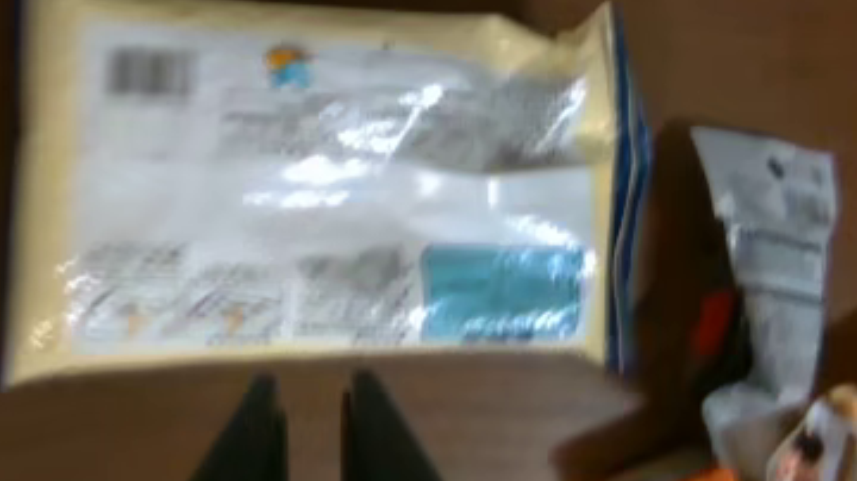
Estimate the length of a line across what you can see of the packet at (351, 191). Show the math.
Physical size ≈ 21.6 cm
Edge pixels: (19, 173), (637, 207)
Apparent size = √((637 - 19)² + (207 - 173)²) = 619 px
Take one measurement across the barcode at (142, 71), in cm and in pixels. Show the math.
Physical size ≈ 2.6 cm
Edge pixels: (109, 70), (192, 75)
Apparent size = √((192 - 109)² + (75 - 70)²) = 83 px
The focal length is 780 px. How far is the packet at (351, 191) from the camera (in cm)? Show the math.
Distance = focal length · physical size / apparent size = 780 · 21.6 / 619 = 27.2 cm
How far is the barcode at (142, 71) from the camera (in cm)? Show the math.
Distance = focal length · physical size / apparent size = 780 · 2.6 / 83 = 24.4 cm
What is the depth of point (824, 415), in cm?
30.5
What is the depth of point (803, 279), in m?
0.307
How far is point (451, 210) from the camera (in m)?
0.264
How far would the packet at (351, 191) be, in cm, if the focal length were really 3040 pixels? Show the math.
Distance = focal length · physical size / apparent size = 3040 · 21.6 / 619 = 106.1 cm
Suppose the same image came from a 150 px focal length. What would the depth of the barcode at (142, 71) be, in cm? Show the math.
Distance = focal length · physical size / apparent size = 150 · 2.6 / 83 = 4.7 cm
